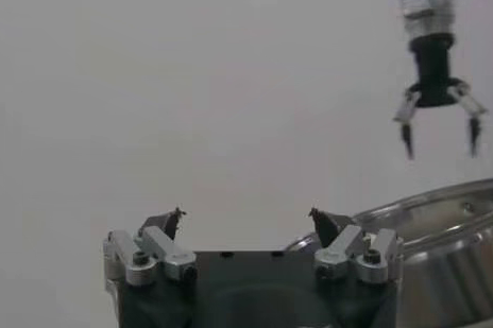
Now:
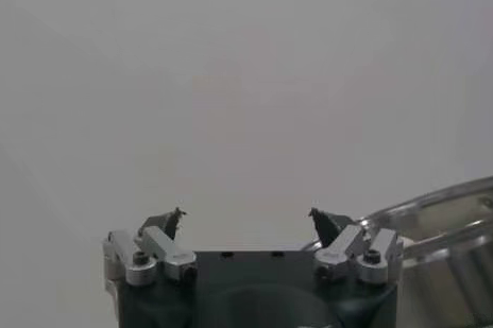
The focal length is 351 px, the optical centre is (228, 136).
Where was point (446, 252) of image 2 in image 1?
[425, 255]
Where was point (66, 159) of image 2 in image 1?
[55, 151]
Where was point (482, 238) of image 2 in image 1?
[460, 242]
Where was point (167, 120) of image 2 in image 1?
[158, 115]
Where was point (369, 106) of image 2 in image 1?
[359, 107]
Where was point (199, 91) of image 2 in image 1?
[191, 87]
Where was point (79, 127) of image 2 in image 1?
[69, 120]
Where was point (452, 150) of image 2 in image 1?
[438, 152]
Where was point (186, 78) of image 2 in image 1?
[179, 73]
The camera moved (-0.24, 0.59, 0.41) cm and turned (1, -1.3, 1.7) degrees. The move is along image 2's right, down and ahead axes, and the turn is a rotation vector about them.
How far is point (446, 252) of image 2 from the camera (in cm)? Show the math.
Same point in image 1: (425, 255)
Lens distortion: small
Without the rotation = (425, 255) rotated by (-1, 1.3, -1.7) degrees = (440, 257)
Shift in x = 440 − 446 = -6 px, too small to triangulate
Depth by eye ≈ 28.4 cm
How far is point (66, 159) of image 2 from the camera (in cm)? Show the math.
Same point in image 1: (55, 151)
Lens distortion: small
Without the rotation = (55, 151) rotated by (-1, 1.3, -1.7) degrees = (65, 162)
Shift in y = 162 − 159 = 3 px, too small to triangulate
Depth by eye ≈ 68.1 cm
